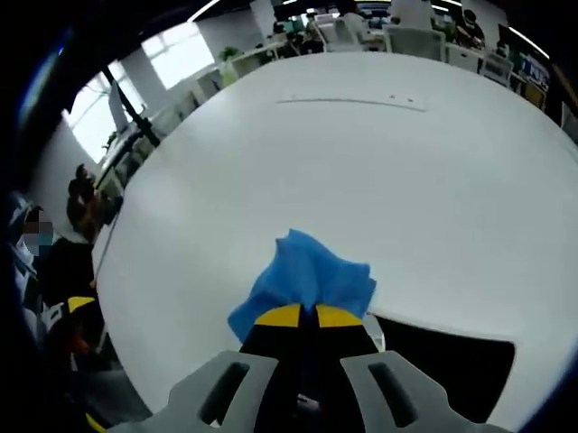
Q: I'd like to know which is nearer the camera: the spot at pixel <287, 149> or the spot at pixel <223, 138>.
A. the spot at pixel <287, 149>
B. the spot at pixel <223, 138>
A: A. the spot at pixel <287, 149>
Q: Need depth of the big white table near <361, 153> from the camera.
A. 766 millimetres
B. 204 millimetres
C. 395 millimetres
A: B. 204 millimetres
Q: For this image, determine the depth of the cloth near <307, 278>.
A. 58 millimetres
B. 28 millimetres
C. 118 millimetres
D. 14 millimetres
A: C. 118 millimetres
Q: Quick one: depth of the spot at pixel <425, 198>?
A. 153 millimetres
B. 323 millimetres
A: A. 153 millimetres
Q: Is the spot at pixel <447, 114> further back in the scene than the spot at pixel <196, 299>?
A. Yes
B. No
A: A. Yes
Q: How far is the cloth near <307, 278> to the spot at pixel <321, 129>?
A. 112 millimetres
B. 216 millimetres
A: B. 216 millimetres
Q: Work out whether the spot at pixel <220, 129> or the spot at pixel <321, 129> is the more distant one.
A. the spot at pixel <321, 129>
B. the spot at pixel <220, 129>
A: B. the spot at pixel <220, 129>
